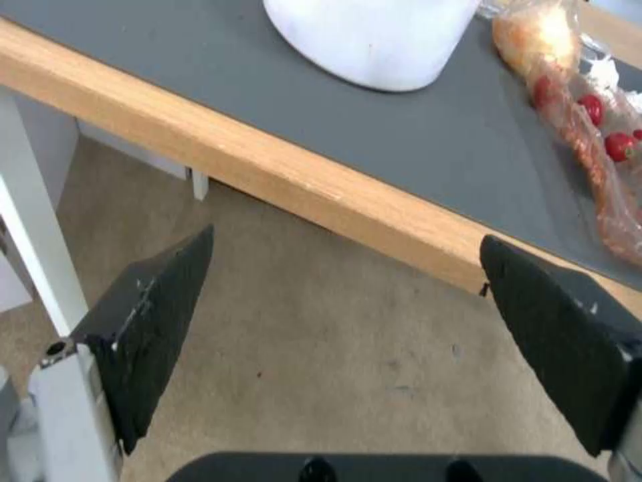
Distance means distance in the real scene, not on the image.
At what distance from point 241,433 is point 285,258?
41.8 centimetres

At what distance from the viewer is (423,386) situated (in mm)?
929

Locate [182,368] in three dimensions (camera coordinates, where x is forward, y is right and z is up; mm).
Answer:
(812, -338, -239)

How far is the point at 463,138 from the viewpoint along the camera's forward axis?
0.282 metres

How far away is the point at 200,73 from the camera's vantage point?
23.9 cm

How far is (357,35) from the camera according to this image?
0.810 feet

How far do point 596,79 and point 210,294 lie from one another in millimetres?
877

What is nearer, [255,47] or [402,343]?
[255,47]

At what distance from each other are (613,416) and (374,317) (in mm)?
952

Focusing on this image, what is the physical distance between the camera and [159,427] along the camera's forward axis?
0.735m

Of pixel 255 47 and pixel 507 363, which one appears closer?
pixel 255 47

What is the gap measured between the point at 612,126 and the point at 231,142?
1.287 feet

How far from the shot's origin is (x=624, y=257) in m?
0.250

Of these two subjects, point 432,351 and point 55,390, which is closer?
point 55,390

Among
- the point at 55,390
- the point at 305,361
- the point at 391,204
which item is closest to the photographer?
the point at 55,390

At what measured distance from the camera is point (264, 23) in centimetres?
29.3

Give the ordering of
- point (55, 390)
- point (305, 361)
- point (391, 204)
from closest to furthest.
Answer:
point (55, 390), point (391, 204), point (305, 361)

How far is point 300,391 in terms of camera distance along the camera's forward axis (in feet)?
2.762

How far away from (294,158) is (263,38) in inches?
4.29

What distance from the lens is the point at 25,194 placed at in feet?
1.073

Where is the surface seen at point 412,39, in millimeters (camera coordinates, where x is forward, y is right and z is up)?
(252, 73, 117)

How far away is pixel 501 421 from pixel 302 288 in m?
0.650

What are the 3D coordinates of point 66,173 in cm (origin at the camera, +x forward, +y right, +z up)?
(101.2, -78.6, 15.9)
